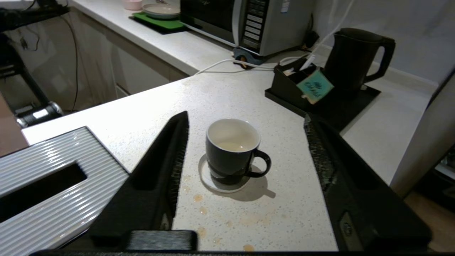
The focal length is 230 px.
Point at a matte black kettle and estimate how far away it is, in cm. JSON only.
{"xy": [357, 43], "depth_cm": 60.7}
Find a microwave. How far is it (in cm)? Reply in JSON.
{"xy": [261, 26], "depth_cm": 75.9}
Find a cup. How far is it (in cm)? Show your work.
Location: (233, 138)
Edges: (228, 118), (243, 176)
Apparent size = sqrt((243 - 228)^2 + (176 - 118)^2) = 60 px
Actual size ≈ 10.7 cm
Depth = focal length * actual size / apparent size = 230 * 10.7 / 60 = 41.0 cm
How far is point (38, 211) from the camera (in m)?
0.18
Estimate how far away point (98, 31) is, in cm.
121.2
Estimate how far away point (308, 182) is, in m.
0.45
